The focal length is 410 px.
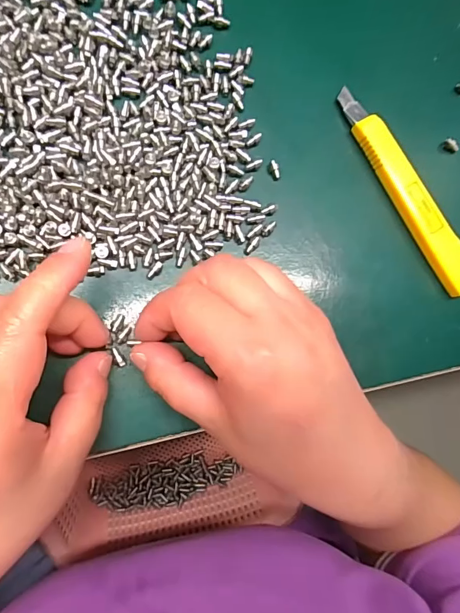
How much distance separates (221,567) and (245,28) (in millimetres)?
311

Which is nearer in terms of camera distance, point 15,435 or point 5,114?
point 15,435

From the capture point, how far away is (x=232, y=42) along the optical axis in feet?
0.783

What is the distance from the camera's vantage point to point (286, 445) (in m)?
0.164

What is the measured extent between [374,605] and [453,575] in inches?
2.35

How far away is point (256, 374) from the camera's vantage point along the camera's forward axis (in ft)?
0.512

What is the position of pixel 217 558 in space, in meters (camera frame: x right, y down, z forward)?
(-0.008, 0.149, 0.237)

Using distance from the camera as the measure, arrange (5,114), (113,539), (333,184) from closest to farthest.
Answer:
(5,114) → (333,184) → (113,539)

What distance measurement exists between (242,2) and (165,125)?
0.303ft

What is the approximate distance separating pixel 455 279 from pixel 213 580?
215mm

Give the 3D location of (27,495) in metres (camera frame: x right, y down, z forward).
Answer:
(-0.076, 0.071, 0.149)

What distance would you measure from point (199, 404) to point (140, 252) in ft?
0.275

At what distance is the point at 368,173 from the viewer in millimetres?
243

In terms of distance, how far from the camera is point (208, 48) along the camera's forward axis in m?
0.234

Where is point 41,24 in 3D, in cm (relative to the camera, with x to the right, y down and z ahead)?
(-10.0, -14.9, 21.4)

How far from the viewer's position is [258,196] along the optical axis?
9.11 inches

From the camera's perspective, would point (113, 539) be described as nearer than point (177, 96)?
No

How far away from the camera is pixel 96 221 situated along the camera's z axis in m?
0.206

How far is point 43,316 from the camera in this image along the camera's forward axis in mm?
145

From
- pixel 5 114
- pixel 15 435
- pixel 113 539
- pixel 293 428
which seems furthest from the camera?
pixel 113 539

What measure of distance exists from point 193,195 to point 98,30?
102 millimetres

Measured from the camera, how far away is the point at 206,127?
22.6 centimetres

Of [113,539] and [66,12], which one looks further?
[113,539]
